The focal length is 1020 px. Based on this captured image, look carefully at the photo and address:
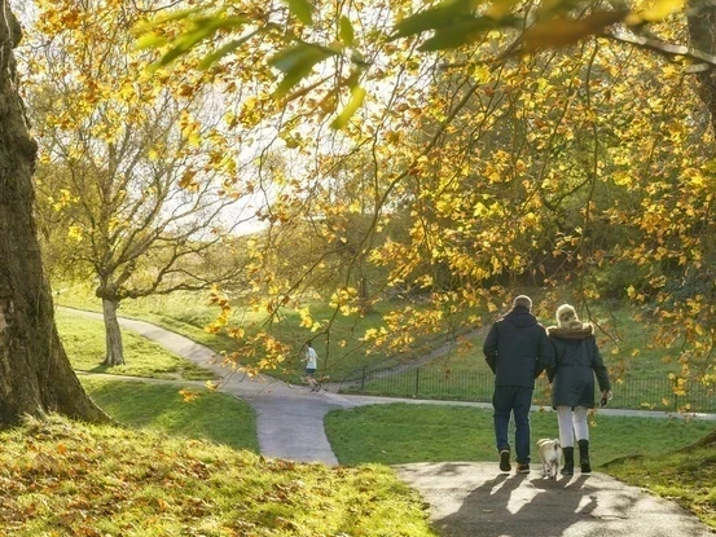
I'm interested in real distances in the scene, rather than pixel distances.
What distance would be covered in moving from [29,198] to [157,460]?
3.53 meters

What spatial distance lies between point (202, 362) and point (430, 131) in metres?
21.2

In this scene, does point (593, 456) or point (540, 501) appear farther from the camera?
point (593, 456)

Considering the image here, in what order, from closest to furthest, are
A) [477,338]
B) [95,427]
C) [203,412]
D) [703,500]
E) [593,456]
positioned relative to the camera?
[703,500] → [95,427] → [593,456] → [203,412] → [477,338]

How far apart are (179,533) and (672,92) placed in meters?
6.92

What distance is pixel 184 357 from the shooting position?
38.4 meters

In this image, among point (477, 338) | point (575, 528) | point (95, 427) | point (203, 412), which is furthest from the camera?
point (477, 338)

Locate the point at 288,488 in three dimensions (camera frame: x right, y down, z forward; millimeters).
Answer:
(-598, 1881, 8702)

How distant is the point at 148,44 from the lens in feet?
5.42

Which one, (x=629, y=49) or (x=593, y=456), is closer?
(x=629, y=49)

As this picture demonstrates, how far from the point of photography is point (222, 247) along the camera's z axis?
102 feet

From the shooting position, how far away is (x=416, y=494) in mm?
9343

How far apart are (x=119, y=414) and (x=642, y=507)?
20571 mm

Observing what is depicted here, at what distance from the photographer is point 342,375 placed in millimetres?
34391

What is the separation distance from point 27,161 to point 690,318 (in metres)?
7.95

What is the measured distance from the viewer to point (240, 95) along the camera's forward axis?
32.4ft

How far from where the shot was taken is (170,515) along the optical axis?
273 inches

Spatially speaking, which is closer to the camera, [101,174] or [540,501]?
[540,501]

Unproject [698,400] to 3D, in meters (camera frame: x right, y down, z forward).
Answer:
(8.58, 3.33, 25.89)

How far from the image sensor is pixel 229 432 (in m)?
23.6

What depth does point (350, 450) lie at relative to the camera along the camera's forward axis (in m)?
20.8

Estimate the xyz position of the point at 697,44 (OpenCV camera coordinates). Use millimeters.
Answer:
(3635, -2401, 11024)

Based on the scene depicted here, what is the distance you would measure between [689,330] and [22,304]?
733cm
